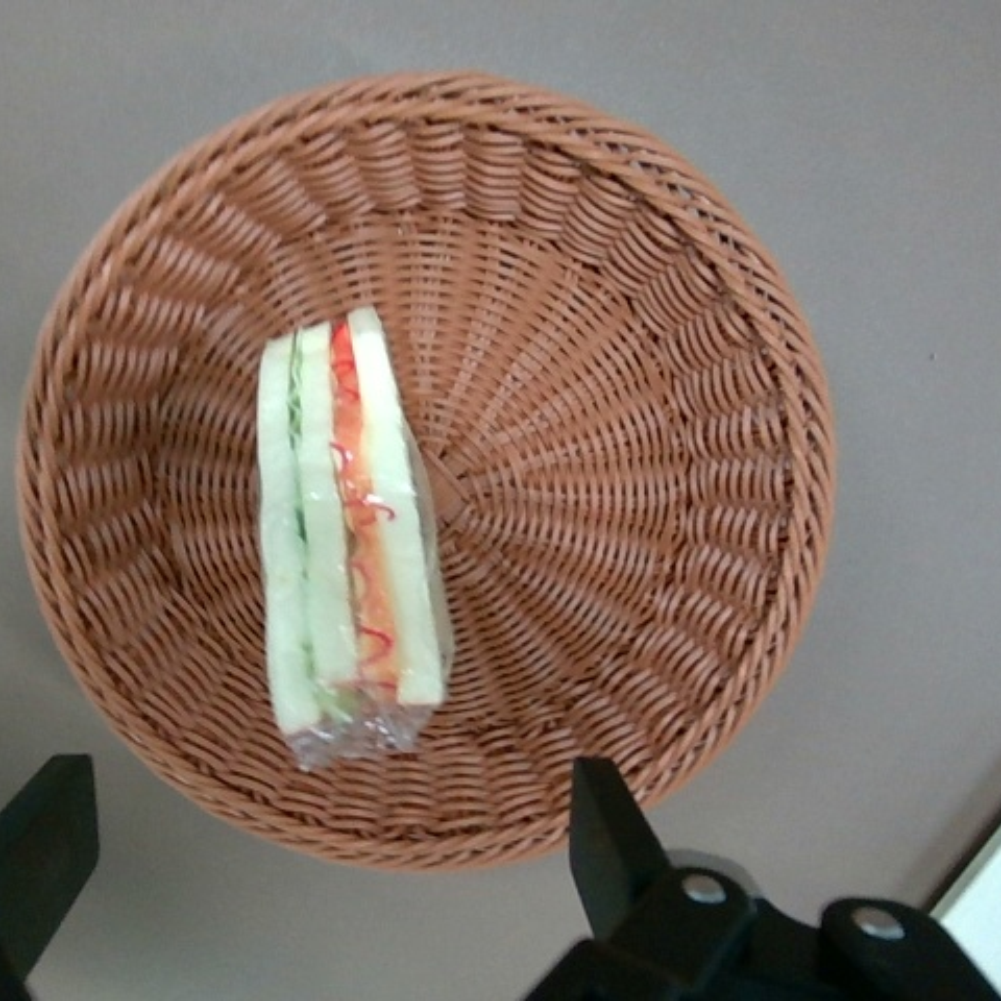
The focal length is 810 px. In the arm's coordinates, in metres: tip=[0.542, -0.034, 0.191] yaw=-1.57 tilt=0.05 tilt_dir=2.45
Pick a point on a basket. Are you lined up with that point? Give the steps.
Basket: pixel (605, 353)
Spot straight below the gripper: (363, 645)
Offset right in the image ~ 0.089 m
Offset up in the image ~ 0.081 m
Image right, in the arm's axes = (cos(yaw), sin(yaw)) = (cos(-1.57), sin(-1.57)) = (0.001, -1.000)
Image up, in the arm's axes = (-sin(yaw), cos(yaw)) = (1.000, 0.001)
Move = offset right * image right + offset up * image up = 0.089 * (0.001, -1.000) + 0.081 * (1.000, 0.001) = (0.081, -0.089) m
Target = tip + move = (0.542, -0.034) + (0.081, -0.089) = (0.623, -0.123) m
Length of the move = sqrt(0.081**2 + (-0.089)**2) = 0.120 m
Lined up (within 0.02 m)? 0.120 >= 0.02, so no
